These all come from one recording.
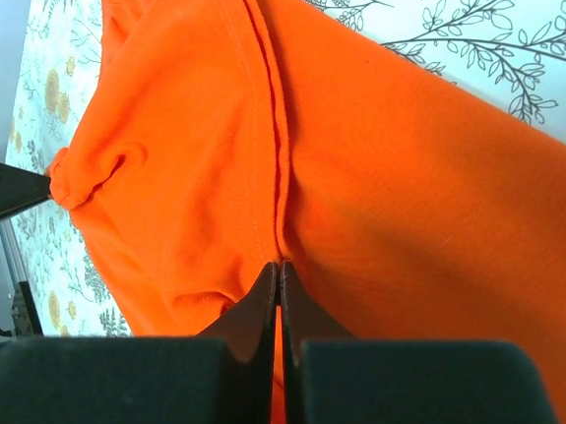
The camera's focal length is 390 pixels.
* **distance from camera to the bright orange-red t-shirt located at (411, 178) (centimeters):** 12
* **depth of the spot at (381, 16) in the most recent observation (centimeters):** 13
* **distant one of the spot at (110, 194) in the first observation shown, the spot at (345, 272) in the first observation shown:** spot at (110, 194) in the first observation shown
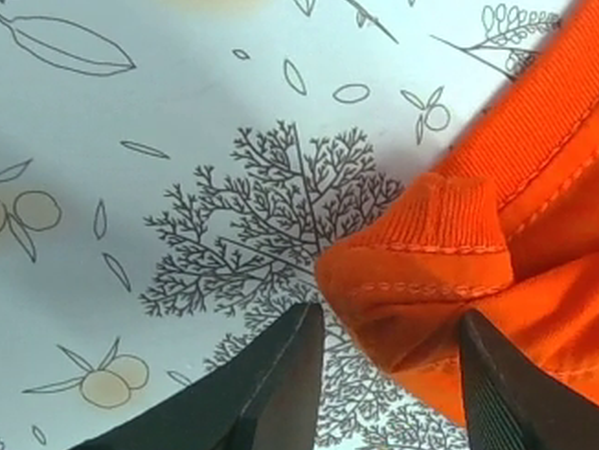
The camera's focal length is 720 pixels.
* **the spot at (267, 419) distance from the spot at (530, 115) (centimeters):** 10
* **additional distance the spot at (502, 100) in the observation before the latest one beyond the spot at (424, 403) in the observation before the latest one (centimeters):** 8
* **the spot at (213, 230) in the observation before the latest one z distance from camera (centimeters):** 17
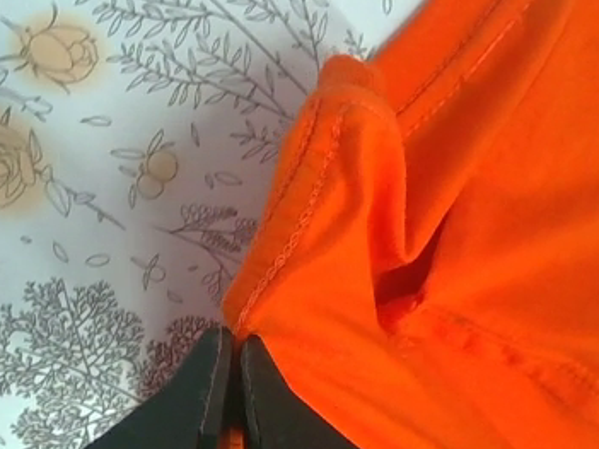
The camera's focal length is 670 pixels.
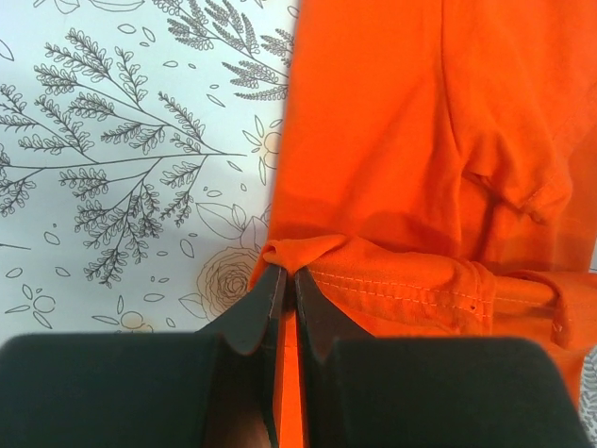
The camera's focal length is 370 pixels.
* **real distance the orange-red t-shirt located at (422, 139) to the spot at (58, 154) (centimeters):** 17
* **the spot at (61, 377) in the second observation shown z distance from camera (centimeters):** 16
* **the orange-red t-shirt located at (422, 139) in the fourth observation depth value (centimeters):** 19
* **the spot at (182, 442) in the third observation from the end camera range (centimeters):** 8
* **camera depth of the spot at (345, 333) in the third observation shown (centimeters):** 18
